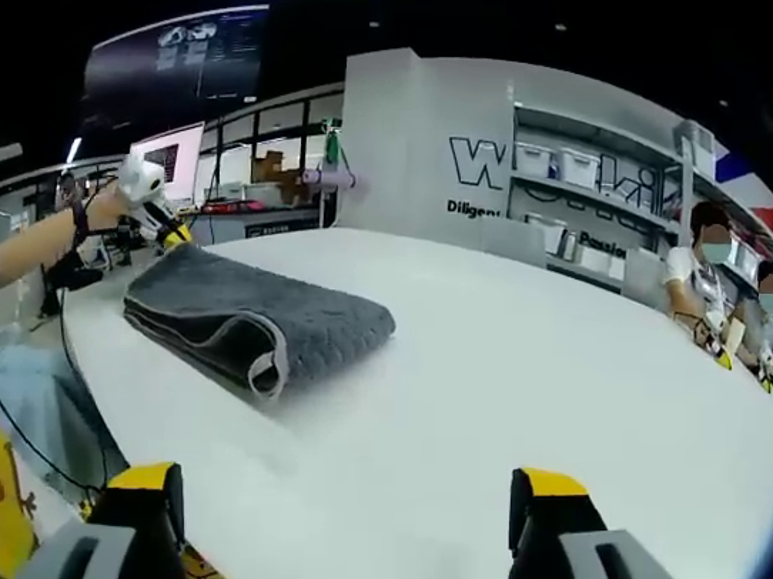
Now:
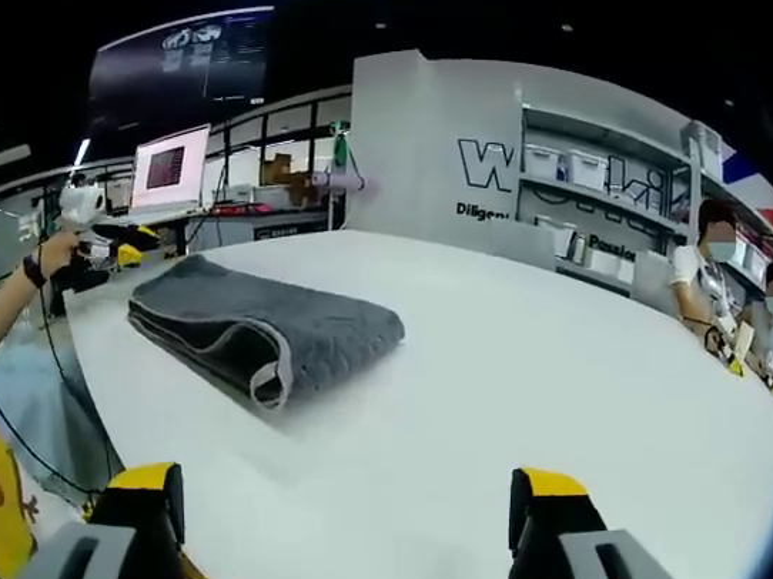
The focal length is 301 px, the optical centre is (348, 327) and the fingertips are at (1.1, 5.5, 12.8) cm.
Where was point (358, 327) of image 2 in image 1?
[351, 321]
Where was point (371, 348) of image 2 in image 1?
[364, 342]
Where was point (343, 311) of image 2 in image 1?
[336, 306]
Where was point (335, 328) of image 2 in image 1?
[329, 322]
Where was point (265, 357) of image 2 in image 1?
[262, 348]
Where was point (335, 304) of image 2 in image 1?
[329, 299]
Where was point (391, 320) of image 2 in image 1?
[383, 315]
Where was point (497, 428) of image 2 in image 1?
[490, 422]
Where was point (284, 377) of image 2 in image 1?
[280, 366]
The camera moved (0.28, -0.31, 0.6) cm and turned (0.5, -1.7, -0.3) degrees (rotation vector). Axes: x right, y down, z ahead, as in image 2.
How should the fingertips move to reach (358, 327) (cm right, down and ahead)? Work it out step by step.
Match in image 1: (351, 321)
Lens distortion: small
Corrected for the turn = (351, 321) rotated by (-0.5, 1.7, 0.3) degrees = (360, 324)
Disparity in y = 324 - 327 = -3 px, too small to triangulate
Depth ≈ 26.8 cm
Right of the camera = (x - centre x) · depth / focal length = (358 - 348) · 26.8 / 301 = 0.9 cm
Down from the camera = (y - centre y) · depth / focal length = (327 - 327) · 26.8 / 301 = 0.0 cm
From the fingertips = (right, down, depth) - fingertips = (0.9, 0.0, 26.8) - (1.1, 5.5, 12.8) = (-0.2, -5.5, 14.0) cm
Would closing now pinch that exact spot? no
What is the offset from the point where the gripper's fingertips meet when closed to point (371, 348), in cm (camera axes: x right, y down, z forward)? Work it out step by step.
Match in image 1: (364, 342)
Lens distortion: small
Corrected for the turn = (364, 342) rotated by (-0.5, 1.7, 0.3) degrees = (373, 345)
Disparity in y = 345 - 348 = -3 px, too small to triangulate
Depth ≈ 26.7 cm
Right of the camera = (x - centre x) · depth / focal length = (371 - 348) · 26.7 / 301 = 2.0 cm
Down from the camera = (y - centre y) · depth / focal length = (348 - 327) · 26.7 / 301 = 1.9 cm
From the fingertips = (right, down, depth) - fingertips = (2.0, 1.9, 26.7) - (1.1, 5.5, 12.8) = (0.9, -3.6, 13.9) cm
Would closing now pinch that exact spot? no
